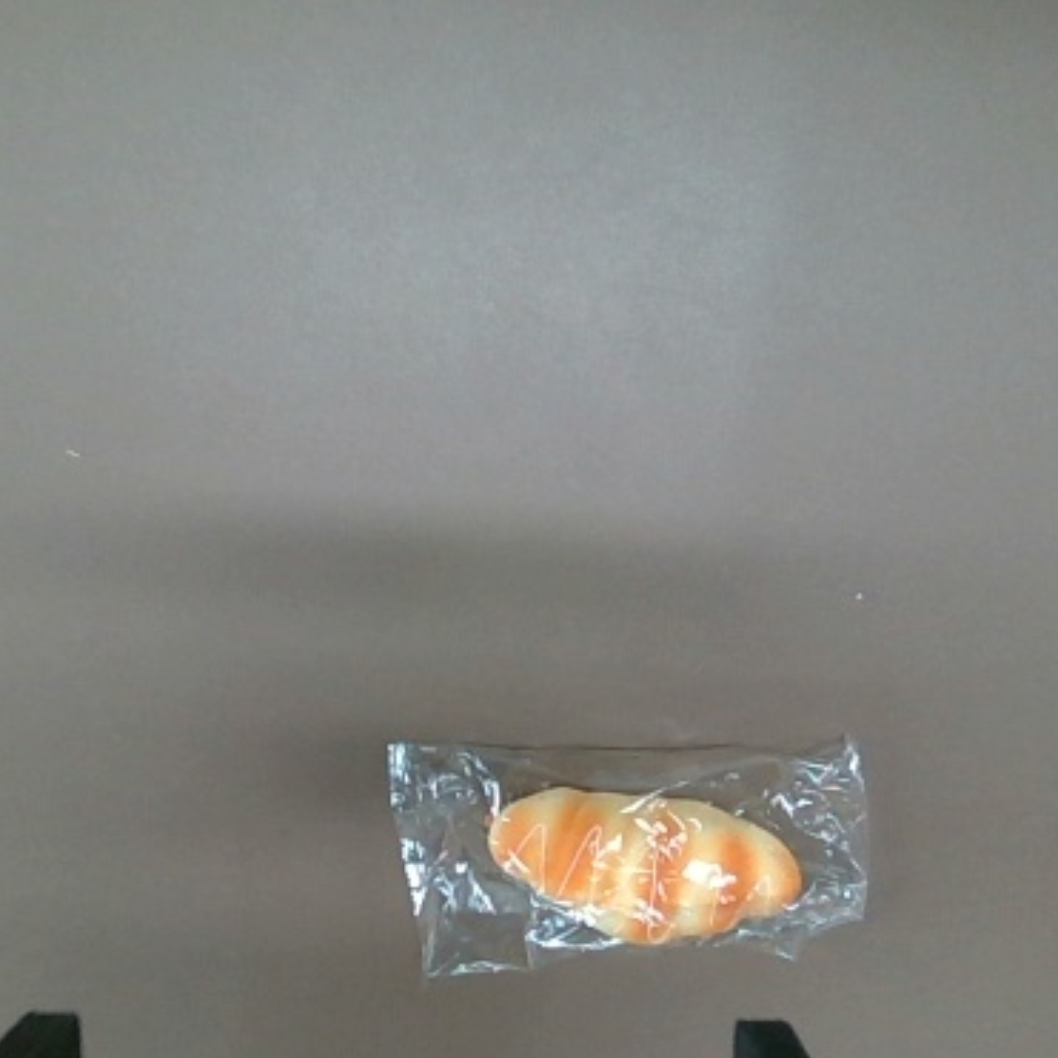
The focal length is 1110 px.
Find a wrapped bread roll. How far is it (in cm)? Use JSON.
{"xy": [640, 865], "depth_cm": 45.0}
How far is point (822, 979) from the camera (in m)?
0.499
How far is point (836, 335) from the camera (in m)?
0.441
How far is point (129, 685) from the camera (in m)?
0.472
